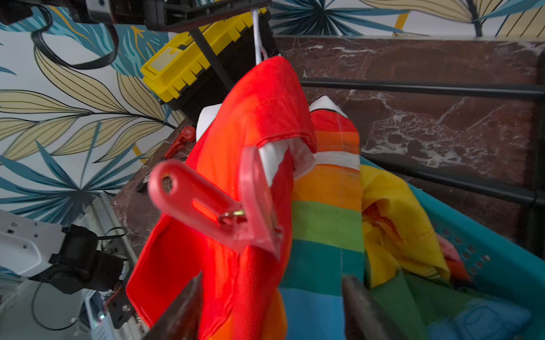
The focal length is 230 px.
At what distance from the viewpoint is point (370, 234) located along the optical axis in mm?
234

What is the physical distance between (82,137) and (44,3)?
580mm

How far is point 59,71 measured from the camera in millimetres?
530

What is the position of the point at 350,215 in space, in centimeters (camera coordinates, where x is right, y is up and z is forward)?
(7.1, -3.8, 20.7)

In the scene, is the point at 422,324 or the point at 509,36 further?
the point at 509,36

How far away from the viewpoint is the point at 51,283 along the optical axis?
375 mm

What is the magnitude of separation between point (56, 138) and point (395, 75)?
0.823 metres

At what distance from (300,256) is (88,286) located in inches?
17.53

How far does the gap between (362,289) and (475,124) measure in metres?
0.401

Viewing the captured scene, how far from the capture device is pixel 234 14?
6.41 inches

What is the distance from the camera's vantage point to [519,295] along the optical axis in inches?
7.36

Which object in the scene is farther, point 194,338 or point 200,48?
point 200,48

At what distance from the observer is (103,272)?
0.432 meters

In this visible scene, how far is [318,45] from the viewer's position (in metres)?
0.629

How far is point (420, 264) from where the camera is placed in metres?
0.220

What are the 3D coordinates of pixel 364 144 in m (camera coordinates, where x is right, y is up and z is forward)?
(0.168, 0.045, 0.411)

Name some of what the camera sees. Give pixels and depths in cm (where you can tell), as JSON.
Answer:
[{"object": "red-pink clothespin", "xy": [219, 205]}, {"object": "red hood", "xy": [262, 107], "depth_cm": 10.7}]

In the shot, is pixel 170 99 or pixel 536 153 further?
pixel 170 99
